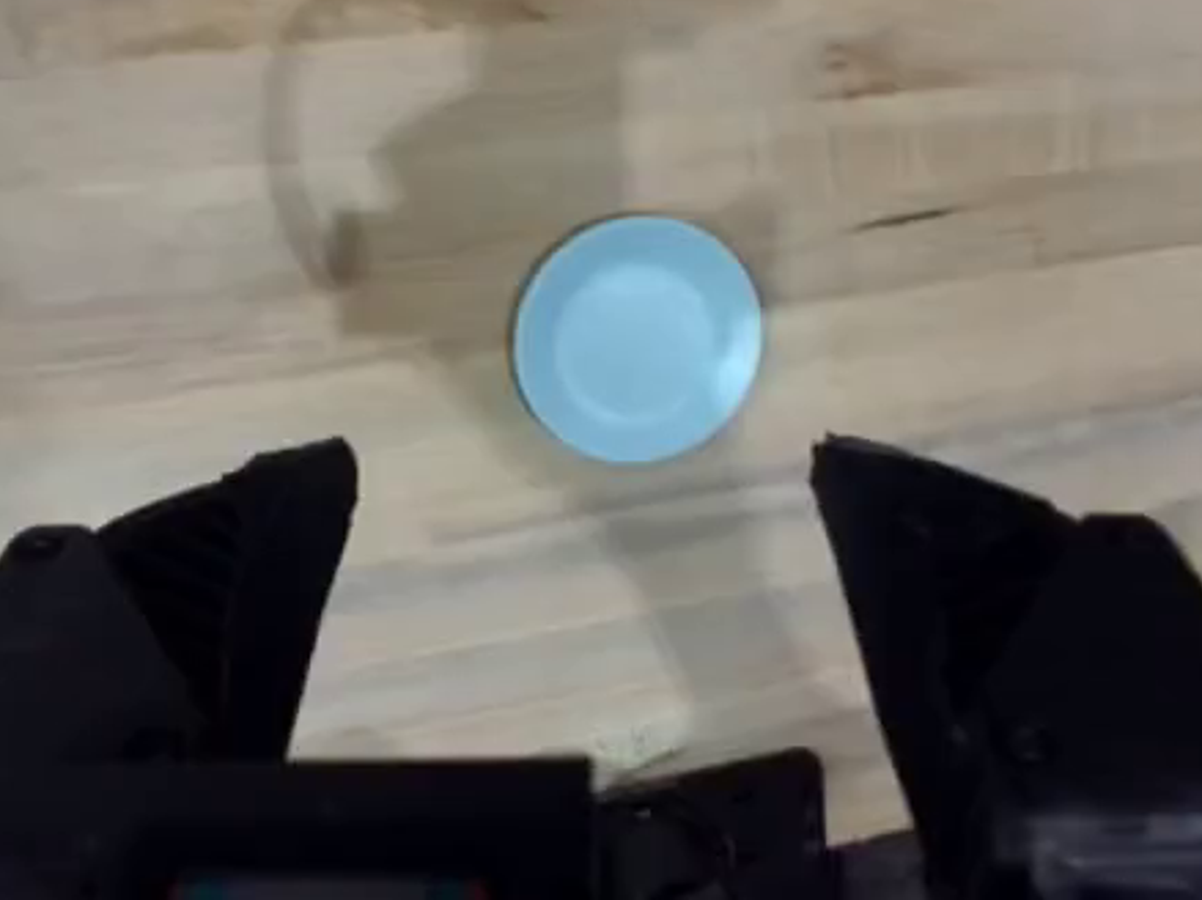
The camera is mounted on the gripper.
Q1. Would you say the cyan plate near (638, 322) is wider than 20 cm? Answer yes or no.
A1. no

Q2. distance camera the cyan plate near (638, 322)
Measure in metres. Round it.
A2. 0.45

